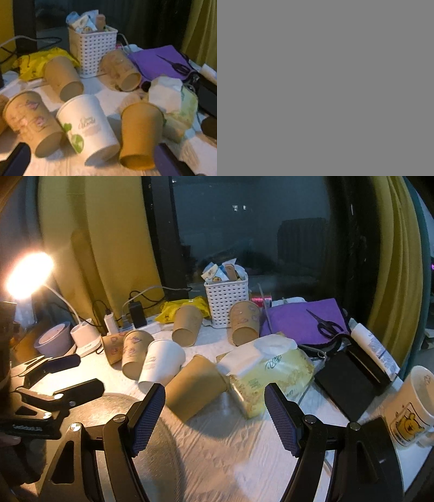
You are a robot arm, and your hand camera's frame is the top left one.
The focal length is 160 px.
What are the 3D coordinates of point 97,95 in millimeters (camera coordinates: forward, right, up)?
(344, -25, -15)

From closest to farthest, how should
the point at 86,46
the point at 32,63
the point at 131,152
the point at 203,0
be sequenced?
the point at 131,152 < the point at 32,63 < the point at 86,46 < the point at 203,0

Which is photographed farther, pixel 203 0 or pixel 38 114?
pixel 203 0

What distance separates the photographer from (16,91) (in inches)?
11.74

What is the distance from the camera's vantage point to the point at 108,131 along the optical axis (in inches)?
7.76

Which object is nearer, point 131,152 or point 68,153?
point 131,152

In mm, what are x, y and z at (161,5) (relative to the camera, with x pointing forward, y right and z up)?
(859, 341, 517)

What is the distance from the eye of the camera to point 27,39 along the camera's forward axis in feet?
1.19

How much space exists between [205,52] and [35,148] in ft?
3.38

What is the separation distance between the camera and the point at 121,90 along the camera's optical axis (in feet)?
1.19

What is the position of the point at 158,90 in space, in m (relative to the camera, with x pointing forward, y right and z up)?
(0.271, 0.087, -0.003)

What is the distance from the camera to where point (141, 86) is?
370 mm

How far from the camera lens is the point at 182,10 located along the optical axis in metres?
0.81

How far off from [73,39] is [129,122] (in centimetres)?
25.9

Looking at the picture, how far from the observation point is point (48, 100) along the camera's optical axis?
31.0 cm

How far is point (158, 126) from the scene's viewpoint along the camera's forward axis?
21.1cm

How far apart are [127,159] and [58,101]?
0.603ft

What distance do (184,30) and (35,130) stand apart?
98.1 cm

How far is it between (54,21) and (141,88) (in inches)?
13.19

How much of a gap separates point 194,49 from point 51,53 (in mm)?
865

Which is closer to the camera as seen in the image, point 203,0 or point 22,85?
point 22,85

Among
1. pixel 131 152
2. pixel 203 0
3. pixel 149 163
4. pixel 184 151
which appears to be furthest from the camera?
pixel 203 0

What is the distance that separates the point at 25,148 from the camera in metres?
0.10
